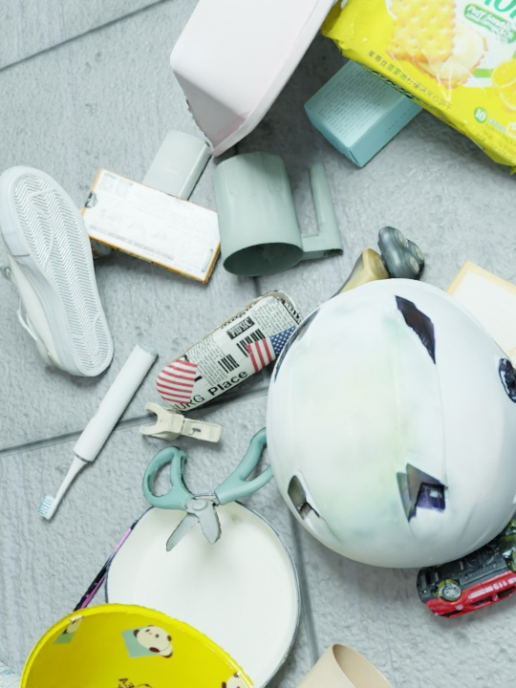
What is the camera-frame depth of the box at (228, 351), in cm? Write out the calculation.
Opposite edges: (166, 403), (297, 306)
Physical span across the line of sight ≈ 16.3 cm
Apparent span = √((297 - 166)² + (403 - 306)²) = 163 px
Focal length ≈ 880 px
Depth = focal length · physical span / apparent span = 880 · 16.3 / 163 = 88.0 cm
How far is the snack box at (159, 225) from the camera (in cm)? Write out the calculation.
Opposite edges: (86, 199), (218, 251)
Physical span across the line of sight ≈ 15.4 cm
Apparent span = √((218 - 86)² + (251 - 199)²) = 142 px
Depth = focal length · physical span / apparent span = 880 · 15.4 / 142 = 95.4 cm
